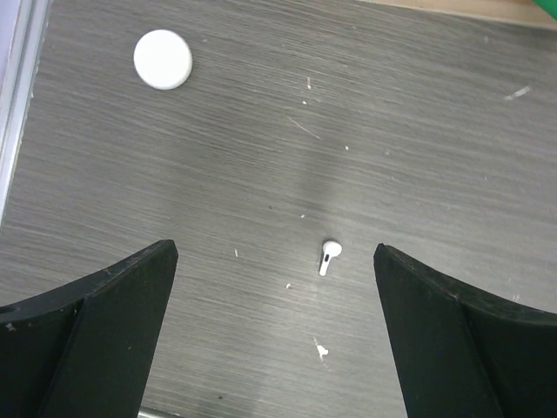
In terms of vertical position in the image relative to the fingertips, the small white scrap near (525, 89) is further up.
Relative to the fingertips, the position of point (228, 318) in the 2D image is lower.
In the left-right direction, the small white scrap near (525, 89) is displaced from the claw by 22 centimetres right.
